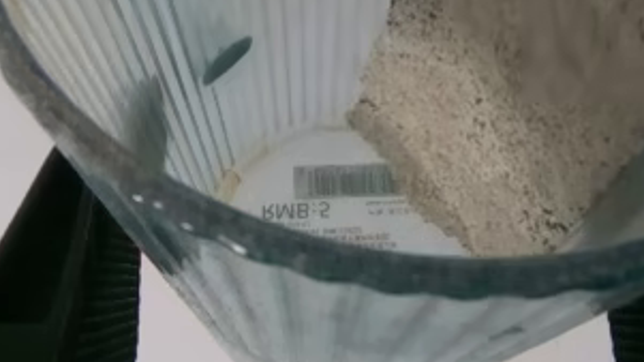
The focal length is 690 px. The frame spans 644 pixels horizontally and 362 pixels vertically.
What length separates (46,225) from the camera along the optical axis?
8.6 cm

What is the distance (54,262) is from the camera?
0.08 m

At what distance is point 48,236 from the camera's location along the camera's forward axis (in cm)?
8.6

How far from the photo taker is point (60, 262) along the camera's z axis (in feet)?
0.28

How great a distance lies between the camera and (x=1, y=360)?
0.239ft
